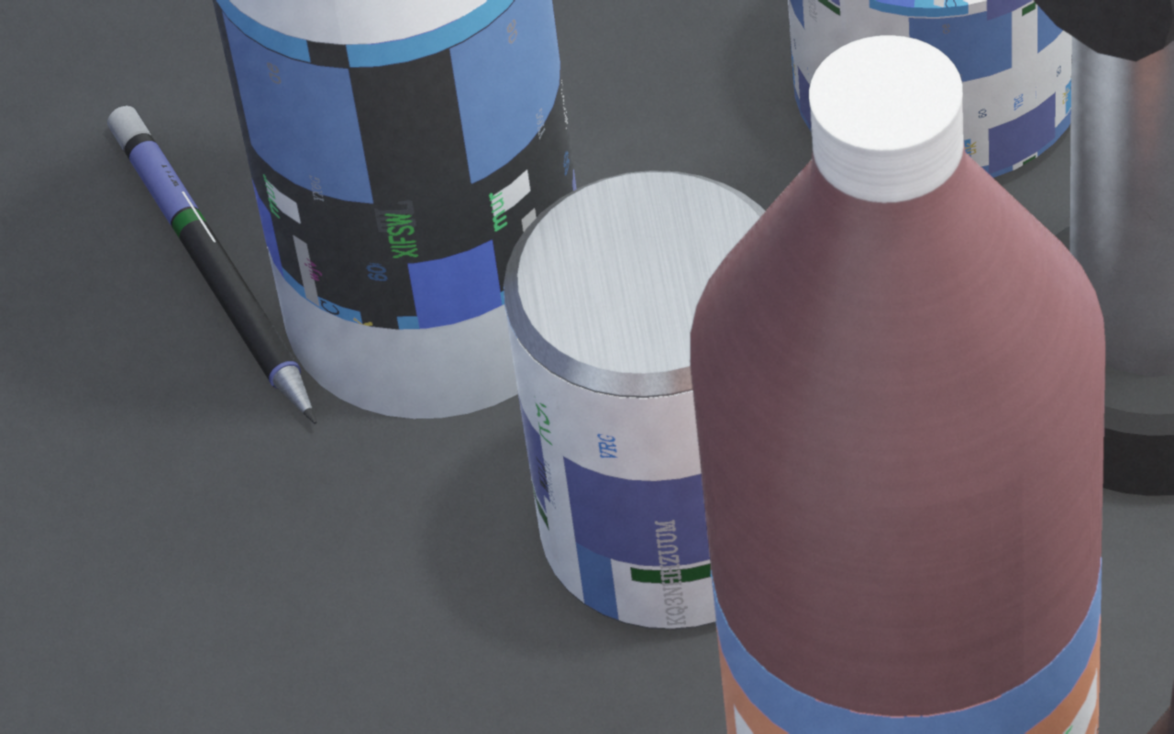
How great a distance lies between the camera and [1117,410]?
44.62 inches

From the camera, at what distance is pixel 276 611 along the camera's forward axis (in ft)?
3.800

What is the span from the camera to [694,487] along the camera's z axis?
1091mm

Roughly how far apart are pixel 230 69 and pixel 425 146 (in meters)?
0.058

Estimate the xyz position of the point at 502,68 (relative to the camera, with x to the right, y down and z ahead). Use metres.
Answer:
(-0.022, -0.077, 1.102)

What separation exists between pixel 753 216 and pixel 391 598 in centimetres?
15.6

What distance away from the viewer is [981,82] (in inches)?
46.92

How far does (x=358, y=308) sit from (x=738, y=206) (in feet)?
0.415

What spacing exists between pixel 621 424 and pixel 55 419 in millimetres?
210

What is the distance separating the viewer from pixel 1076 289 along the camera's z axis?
892 millimetres

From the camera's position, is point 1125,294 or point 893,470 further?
point 1125,294

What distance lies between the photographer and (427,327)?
1163mm

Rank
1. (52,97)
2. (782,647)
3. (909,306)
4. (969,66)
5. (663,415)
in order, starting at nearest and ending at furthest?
1. (909,306)
2. (782,647)
3. (663,415)
4. (969,66)
5. (52,97)

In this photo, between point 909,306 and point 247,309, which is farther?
point 247,309

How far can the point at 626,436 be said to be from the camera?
107.3cm

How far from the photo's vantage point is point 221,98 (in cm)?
127.7

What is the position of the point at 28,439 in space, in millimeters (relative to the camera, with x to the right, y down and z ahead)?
(-158, 20, 1203)

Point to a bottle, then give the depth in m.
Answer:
(901,433), 0.868 m
